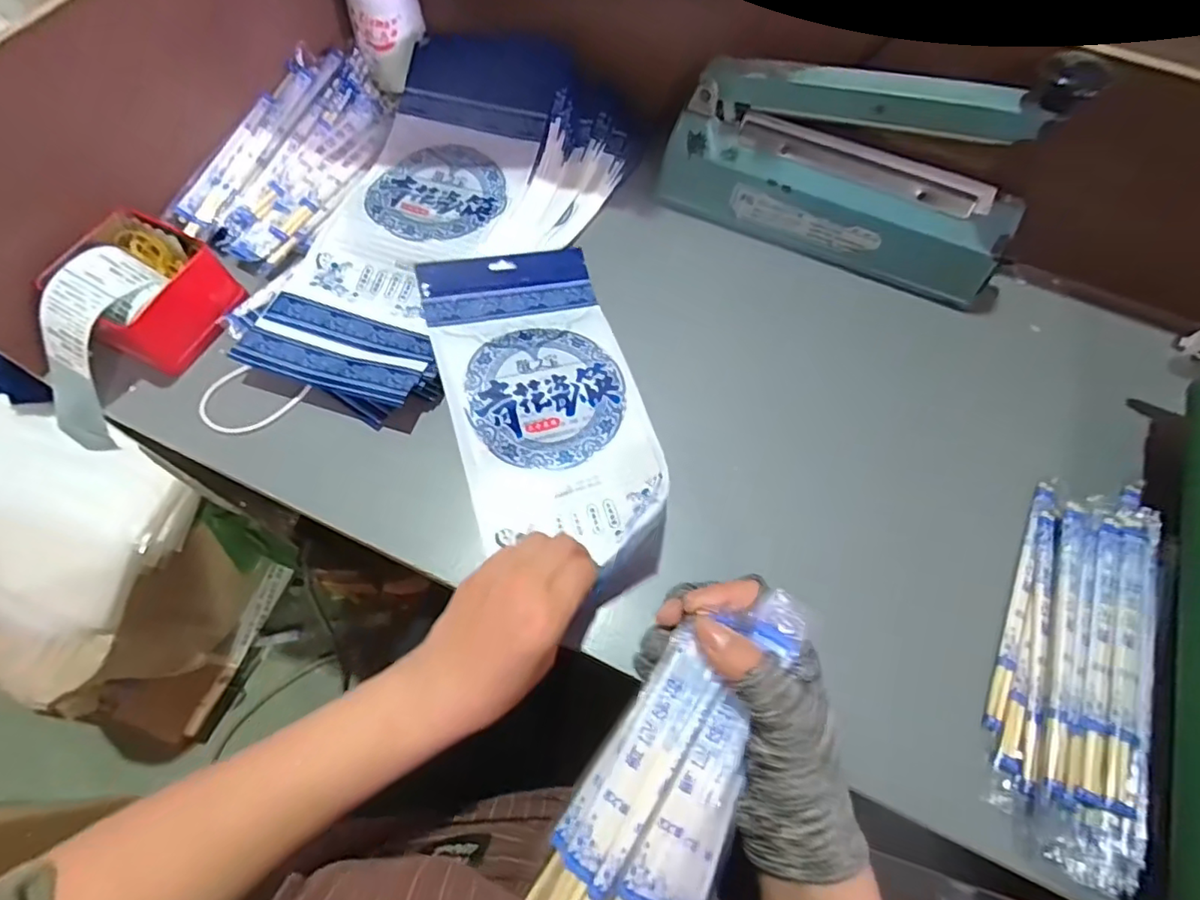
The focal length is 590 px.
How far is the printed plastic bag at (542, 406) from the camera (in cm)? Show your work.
Endpoints: (522, 254), (602, 567)
True size ~ 25.7 cm
Apparent size = sqrt((602 - 522)**2 + (567 - 254)**2) = 323 px
Depth = focal length * true size / apparent size = 590 * 25.7 / 323 = 46.9 cm
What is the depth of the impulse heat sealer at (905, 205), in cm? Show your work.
Endpoints: (694, 90), (1101, 90)
True size ~ 34.0 cm
Apparent size = 1101 - 694 = 407 px
Depth = focal length * true size / apparent size = 590 * 34.0 / 407 = 49.3 cm
